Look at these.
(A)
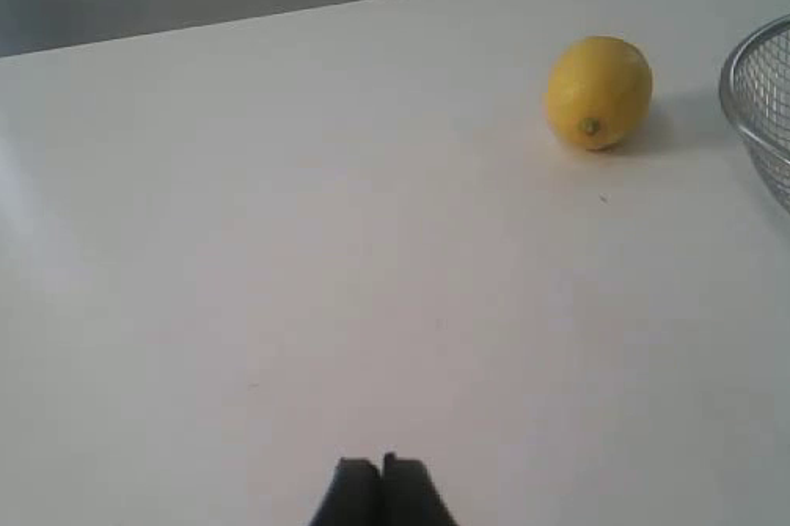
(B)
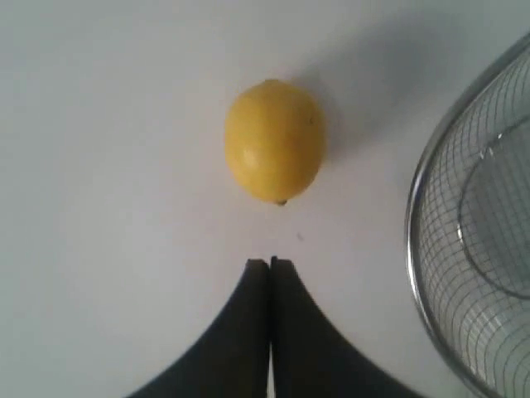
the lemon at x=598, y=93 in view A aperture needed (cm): 5.4
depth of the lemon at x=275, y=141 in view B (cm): 20.6
